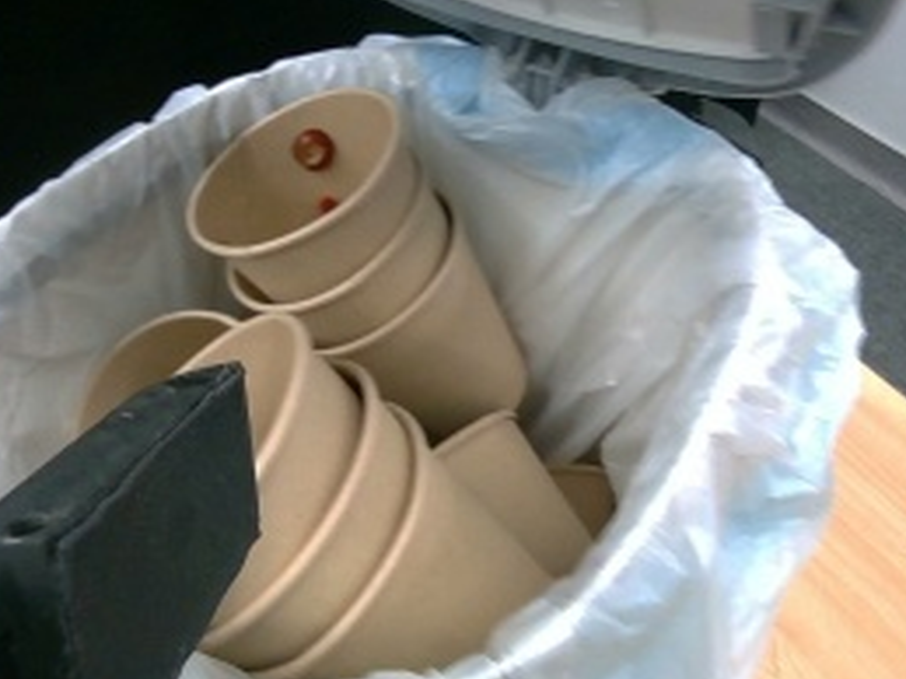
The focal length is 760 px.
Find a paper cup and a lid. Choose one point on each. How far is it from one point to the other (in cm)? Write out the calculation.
Paper cup: pixel (302, 600), depth ≈ 14.4 cm
Lid: pixel (704, 8), depth ≈ 18.9 cm
Difference across the image ≈ 15.9 cm
Depth difference = 18.9 − 14.4 = 4.5 cm
Total distance = √(difference across the image² + depth difference²) = √(15.9² + 4.5²) = 16.5 cm
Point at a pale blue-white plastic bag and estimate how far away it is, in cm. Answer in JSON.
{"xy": [676, 292], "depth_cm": 23.5}
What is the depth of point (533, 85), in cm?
24.5
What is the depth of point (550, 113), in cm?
23.6
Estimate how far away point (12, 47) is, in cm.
118.4
